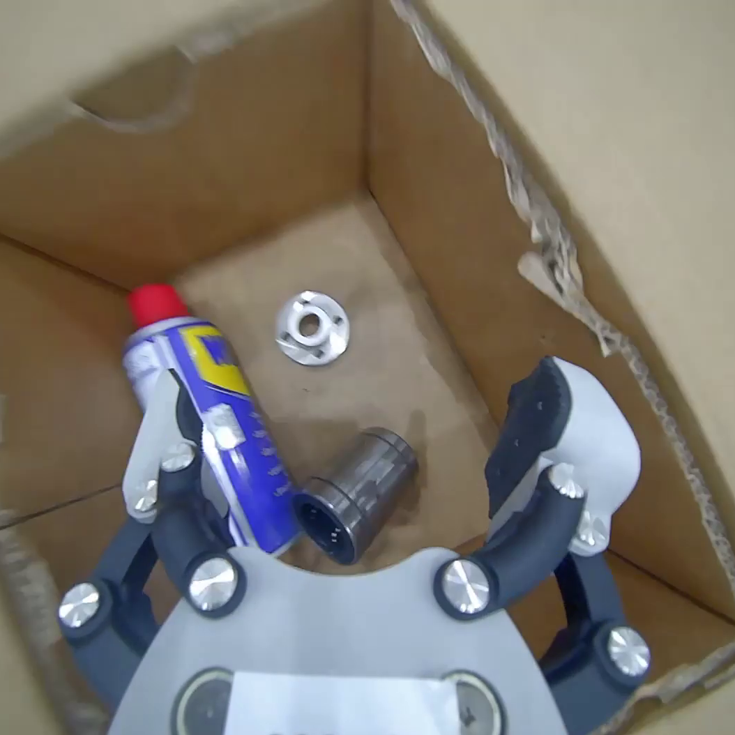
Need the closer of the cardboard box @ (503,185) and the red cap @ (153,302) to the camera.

the cardboard box

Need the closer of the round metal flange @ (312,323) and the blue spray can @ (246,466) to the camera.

the blue spray can

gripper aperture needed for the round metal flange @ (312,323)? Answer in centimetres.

around 6 centimetres

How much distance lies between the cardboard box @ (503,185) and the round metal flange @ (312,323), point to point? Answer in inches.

around 7 inches

